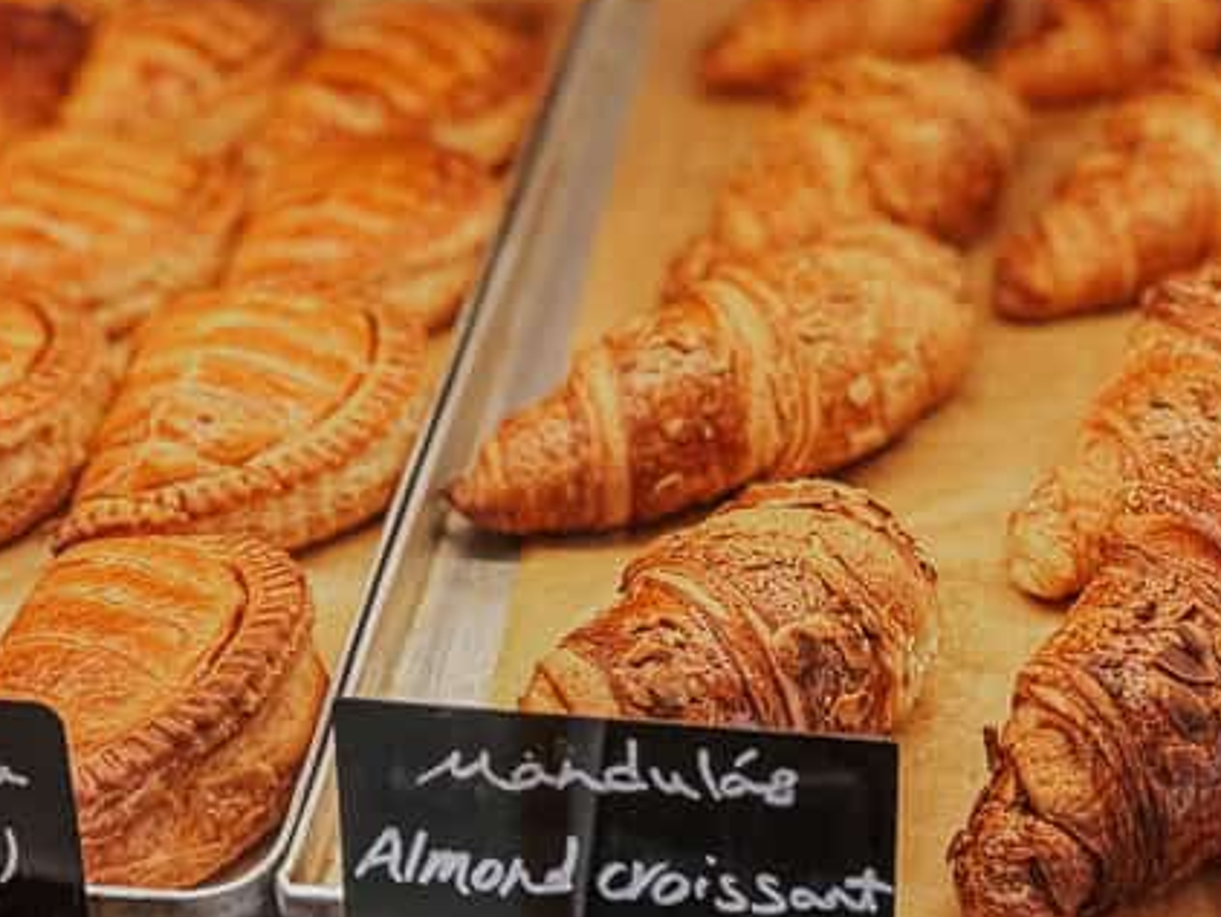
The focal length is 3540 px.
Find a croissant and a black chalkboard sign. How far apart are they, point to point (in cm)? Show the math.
Croissant: pixel (736, 389), depth ≈ 87.8 cm
Black chalkboard sign: pixel (614, 866), depth ≈ 69.1 cm
Gap across the image ≈ 9.1 cm
Depth gap = 87.8 − 69.1 = 18.7 cm
Total distance = √(gap across the image² + depth gap²) = √(9.1² + 18.7²) = 20.8 cm
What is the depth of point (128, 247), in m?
0.98
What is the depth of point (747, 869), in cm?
68.7
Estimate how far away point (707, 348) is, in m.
0.88
